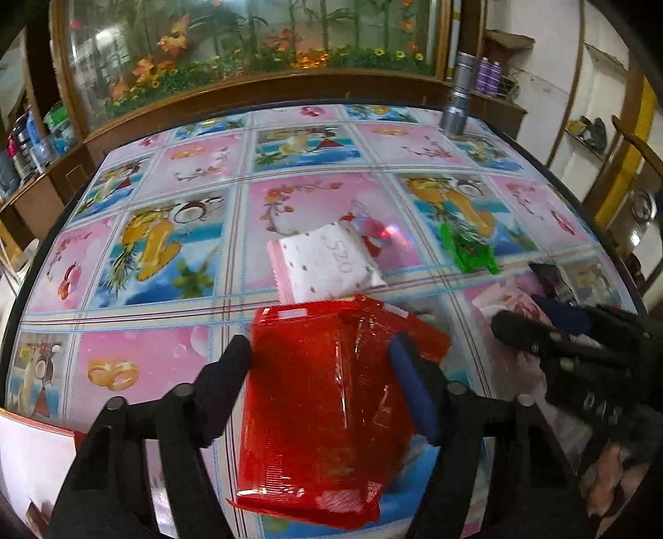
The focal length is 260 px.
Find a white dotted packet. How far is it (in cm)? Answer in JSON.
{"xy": [332, 261], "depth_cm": 15.0}
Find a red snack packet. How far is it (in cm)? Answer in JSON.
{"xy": [327, 415], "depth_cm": 8.8}
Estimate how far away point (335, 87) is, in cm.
91.6
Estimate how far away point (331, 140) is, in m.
0.30
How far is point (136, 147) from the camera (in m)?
0.33
